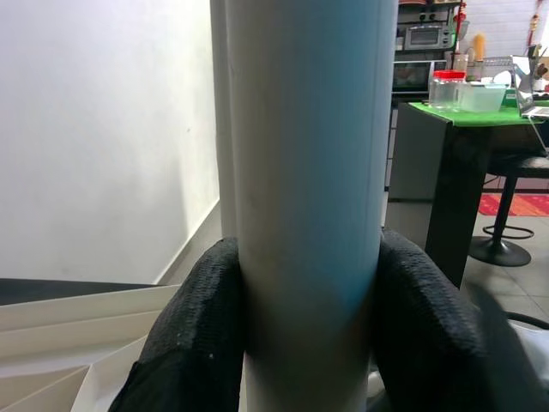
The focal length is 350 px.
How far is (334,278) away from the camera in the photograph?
6.9cm

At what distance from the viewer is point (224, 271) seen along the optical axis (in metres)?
0.073

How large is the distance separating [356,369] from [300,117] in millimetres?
57

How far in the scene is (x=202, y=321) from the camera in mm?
62

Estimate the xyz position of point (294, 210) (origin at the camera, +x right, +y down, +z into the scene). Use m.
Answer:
(0.003, 0.001, 0.065)

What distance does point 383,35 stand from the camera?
0.060m

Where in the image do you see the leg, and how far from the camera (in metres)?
(305,197), 0.064 metres

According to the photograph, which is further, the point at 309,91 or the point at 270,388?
the point at 270,388

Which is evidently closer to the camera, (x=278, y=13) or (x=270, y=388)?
(x=278, y=13)

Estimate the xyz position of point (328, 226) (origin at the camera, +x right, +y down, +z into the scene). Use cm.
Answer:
(1.0, 0.4, 6.6)

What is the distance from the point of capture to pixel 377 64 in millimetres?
61

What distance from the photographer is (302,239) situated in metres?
0.066

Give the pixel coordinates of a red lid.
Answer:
[449, 75]

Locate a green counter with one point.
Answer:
(480, 111)

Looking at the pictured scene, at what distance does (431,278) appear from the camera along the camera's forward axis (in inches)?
2.63

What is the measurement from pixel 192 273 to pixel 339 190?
3.5cm

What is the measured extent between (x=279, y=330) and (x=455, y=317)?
34 mm

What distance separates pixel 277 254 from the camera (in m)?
0.068
